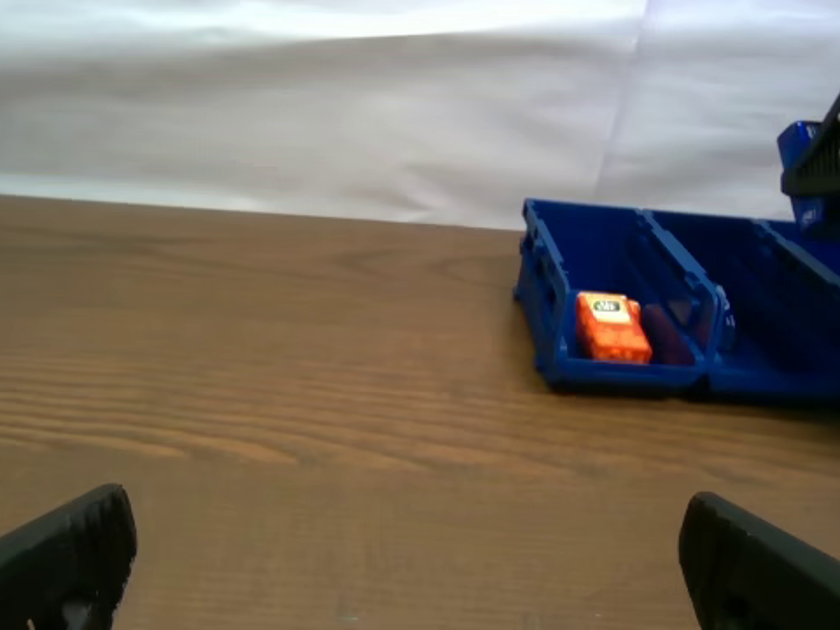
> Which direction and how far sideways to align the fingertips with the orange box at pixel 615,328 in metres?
0.129 right
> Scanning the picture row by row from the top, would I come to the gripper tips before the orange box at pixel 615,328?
no
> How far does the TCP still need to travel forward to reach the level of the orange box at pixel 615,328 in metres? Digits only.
0.274
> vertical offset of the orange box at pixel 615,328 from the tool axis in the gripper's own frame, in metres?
0.102 down
